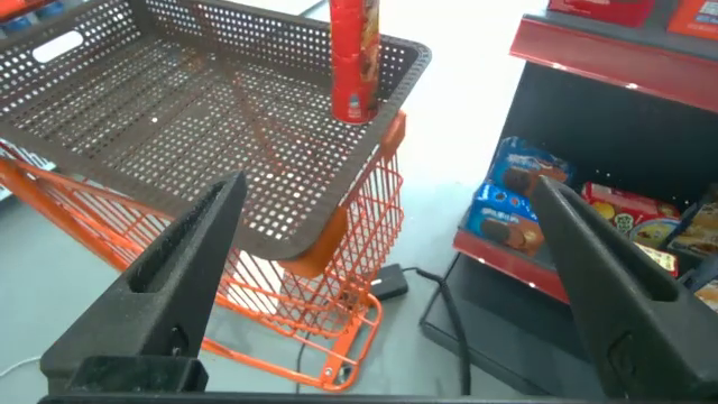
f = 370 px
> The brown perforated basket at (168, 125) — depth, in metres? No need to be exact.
0.47 m.
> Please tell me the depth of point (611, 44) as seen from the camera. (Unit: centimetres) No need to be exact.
38 cm.
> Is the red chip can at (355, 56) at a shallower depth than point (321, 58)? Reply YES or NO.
YES.
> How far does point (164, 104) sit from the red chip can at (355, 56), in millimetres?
274 mm.
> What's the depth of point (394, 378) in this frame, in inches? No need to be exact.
37 in.
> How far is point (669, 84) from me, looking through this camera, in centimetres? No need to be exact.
37 cm.
